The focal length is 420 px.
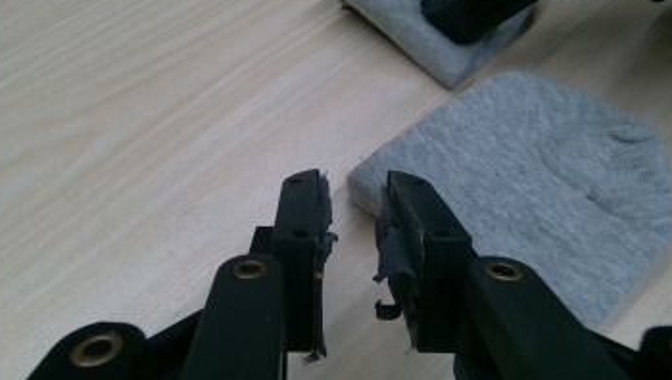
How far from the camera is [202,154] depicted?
16.2 cm

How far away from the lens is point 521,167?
135mm

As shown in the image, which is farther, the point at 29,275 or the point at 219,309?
the point at 29,275

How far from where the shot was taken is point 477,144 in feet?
0.453

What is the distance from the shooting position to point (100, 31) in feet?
0.660

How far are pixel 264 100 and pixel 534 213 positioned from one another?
11.2 cm

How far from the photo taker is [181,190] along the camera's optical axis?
0.504 ft

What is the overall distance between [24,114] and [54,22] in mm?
63

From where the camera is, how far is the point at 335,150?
16.3 centimetres

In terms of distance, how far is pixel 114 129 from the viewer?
16.9 cm

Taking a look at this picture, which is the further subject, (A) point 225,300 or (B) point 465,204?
(B) point 465,204

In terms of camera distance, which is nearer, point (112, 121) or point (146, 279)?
point (146, 279)

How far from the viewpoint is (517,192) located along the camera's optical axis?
131 mm

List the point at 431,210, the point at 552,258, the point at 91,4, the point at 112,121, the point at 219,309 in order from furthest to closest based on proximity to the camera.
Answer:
the point at 91,4 > the point at 112,121 > the point at 552,258 > the point at 431,210 > the point at 219,309

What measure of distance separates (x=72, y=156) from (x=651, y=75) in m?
0.244

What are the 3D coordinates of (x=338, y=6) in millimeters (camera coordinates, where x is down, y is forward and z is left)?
(-92, 208, -1)

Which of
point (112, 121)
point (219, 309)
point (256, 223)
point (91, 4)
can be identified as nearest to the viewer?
point (219, 309)

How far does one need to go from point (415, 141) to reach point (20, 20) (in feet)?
0.707

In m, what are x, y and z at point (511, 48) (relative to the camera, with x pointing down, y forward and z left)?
(-0.064, 0.191, -0.079)

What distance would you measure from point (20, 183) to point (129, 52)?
77 millimetres

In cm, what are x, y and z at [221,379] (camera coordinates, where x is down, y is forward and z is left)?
(2.3, 4.9, 1.4)

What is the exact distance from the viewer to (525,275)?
0.066m
